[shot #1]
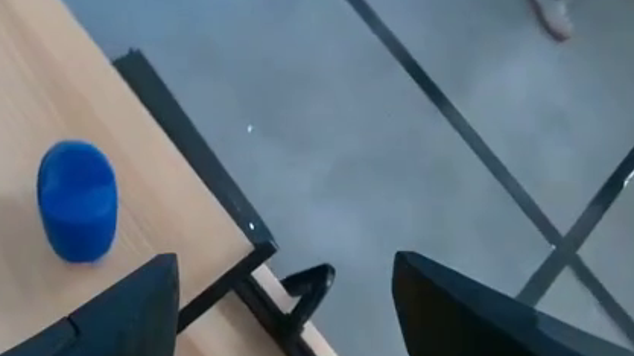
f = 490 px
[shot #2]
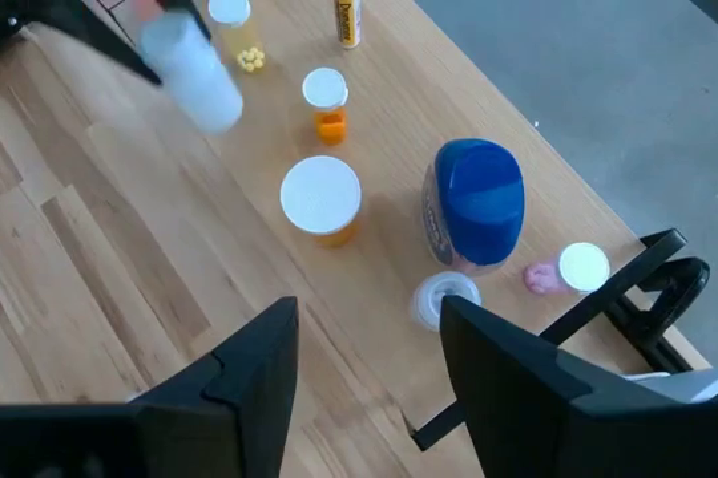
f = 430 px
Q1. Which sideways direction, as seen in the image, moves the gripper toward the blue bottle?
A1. Right

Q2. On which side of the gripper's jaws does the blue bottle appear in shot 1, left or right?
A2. Left

